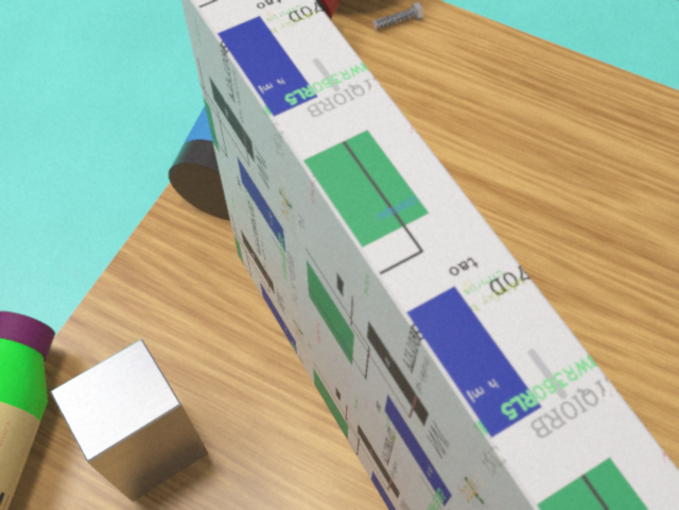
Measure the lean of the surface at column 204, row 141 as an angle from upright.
Around 73°
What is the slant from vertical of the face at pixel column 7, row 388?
Around 54°
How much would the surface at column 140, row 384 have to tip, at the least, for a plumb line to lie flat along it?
Around 90°
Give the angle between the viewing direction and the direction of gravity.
Around 28°
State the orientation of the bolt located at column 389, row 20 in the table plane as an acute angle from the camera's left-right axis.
Around 24°
